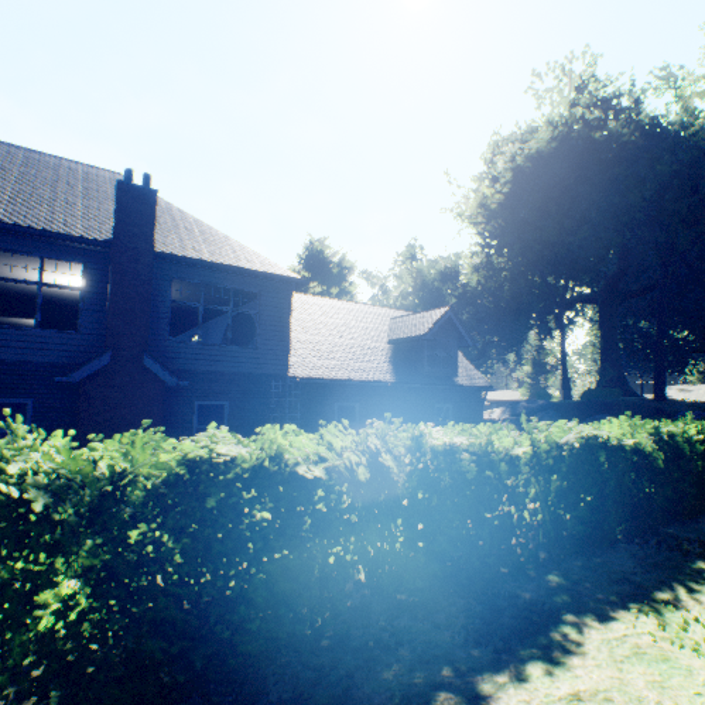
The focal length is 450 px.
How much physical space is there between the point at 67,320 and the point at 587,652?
1091 inches

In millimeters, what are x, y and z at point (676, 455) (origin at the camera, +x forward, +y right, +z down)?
(11073, 8351, 2675)

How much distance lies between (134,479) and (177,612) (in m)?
1.35

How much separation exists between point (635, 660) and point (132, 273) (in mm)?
13656

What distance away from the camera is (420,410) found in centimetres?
1914

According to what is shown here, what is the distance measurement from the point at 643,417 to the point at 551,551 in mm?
24007

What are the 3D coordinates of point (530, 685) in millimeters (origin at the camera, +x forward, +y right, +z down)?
(4274, 1754, 3277)

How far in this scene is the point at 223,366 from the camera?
48.8ft

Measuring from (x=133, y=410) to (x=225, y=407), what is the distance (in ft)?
9.01

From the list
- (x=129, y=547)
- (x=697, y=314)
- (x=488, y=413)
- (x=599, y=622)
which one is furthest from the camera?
(x=697, y=314)

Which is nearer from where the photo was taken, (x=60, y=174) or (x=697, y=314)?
(x=60, y=174)

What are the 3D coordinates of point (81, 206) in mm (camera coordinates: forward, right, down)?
(14476, -8229, -4417)

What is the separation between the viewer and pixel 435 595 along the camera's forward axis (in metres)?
6.34

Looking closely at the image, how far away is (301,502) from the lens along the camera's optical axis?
17.1 feet

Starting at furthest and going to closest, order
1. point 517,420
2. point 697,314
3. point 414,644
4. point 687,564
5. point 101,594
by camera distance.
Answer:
point 697,314
point 517,420
point 687,564
point 414,644
point 101,594

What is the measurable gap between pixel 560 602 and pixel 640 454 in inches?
213

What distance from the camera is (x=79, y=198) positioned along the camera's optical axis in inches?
590

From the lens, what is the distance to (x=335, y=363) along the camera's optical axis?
17653 millimetres

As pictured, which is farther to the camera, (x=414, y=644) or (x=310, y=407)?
(x=310, y=407)

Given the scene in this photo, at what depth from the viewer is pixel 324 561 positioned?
18.4 ft

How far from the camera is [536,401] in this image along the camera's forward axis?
33484 mm

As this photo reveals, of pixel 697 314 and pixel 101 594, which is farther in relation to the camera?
pixel 697 314

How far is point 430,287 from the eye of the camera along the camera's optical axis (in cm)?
6615
